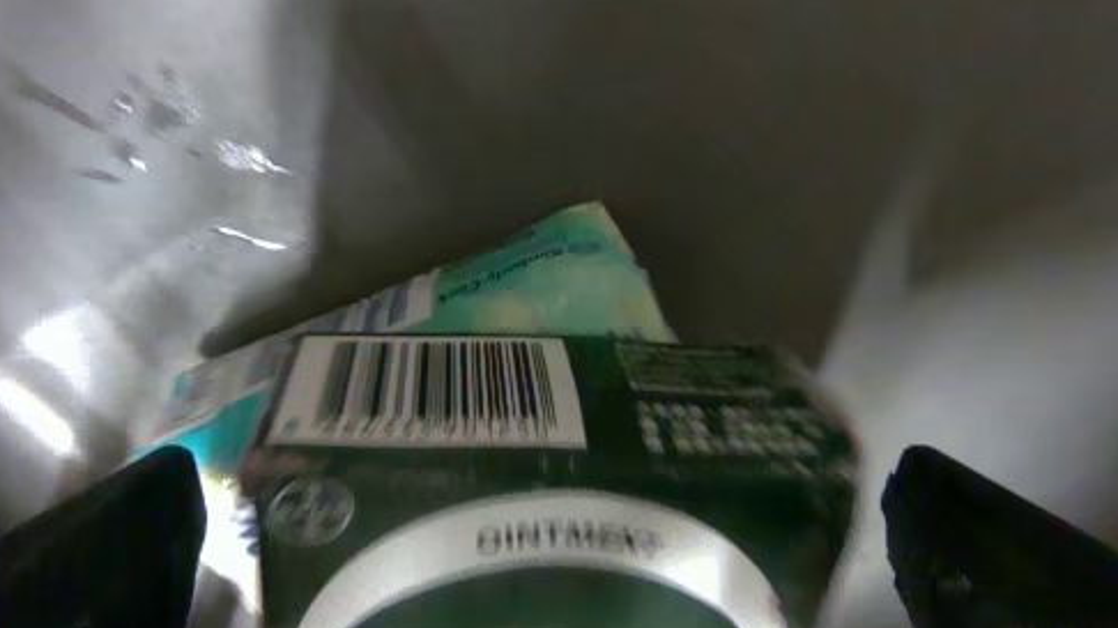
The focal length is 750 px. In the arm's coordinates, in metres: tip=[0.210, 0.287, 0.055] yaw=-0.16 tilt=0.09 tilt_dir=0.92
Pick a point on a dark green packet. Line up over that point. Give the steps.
Dark green packet: pixel (514, 486)
Spot straight below the gripper: (523, 356)
Gap right in the picture ~ -0.002 m
Gap up in the picture ~ 0.016 m (as if seen from straight overhead; perspective puts the point's pixel below the landing spot)
Picture right, in the arm's axes = (cos(yaw), sin(yaw)) = (cos(-0.16), sin(-0.16)) = (0.987, -0.159)
Picture up, in the arm's axes = (-sin(yaw), cos(yaw)) = (0.159, 0.987)
Move = gap right * picture right + gap up * picture up = -0.002 * (0.987, -0.159) + 0.016 * (0.159, 0.987) = (0.001, 0.016) m
Goal = tip + move = (0.210, 0.287) + (0.001, 0.016) = (0.211, 0.303) m
Length of the move = sqrt(0.001**2 + 0.016**2) = 0.016 m
Lined up before moving (within 0.02 m)? 0.016 < 0.02, so yes
